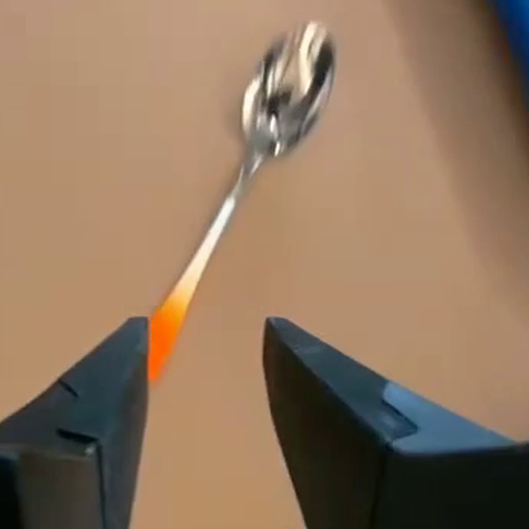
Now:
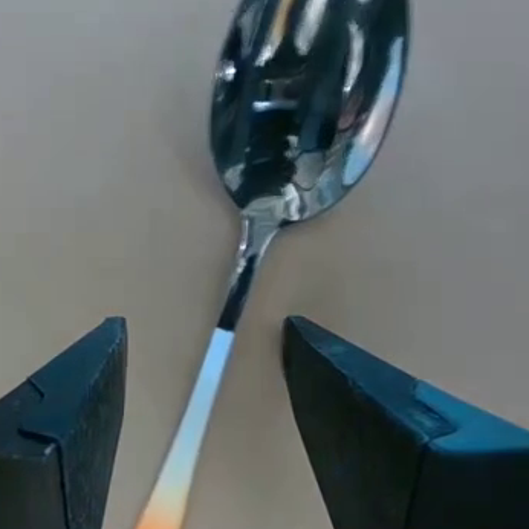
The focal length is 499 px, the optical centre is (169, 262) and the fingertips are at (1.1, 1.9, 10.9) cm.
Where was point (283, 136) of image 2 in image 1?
[278, 101]
